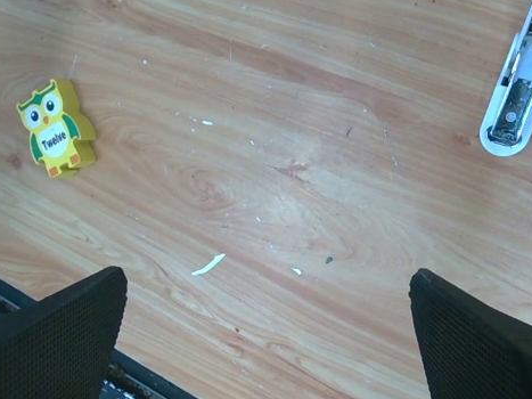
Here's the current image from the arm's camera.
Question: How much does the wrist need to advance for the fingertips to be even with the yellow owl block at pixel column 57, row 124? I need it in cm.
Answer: 22.1 centimetres.

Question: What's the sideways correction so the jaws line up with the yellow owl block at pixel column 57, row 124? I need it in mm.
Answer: Left: 176 millimetres.

